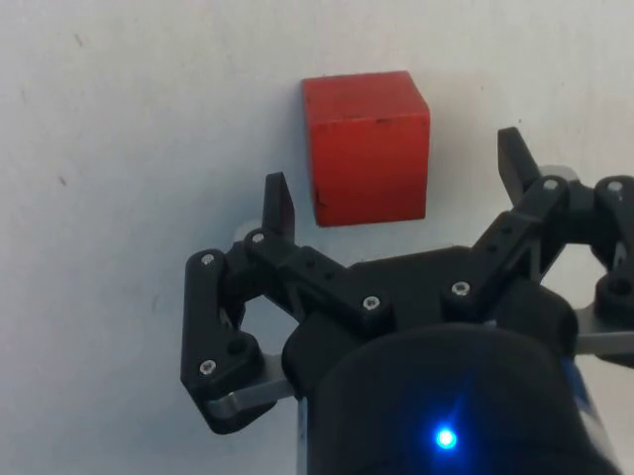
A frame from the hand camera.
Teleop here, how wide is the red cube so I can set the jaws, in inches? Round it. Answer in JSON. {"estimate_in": 2}
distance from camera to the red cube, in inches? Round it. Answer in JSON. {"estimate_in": 9}
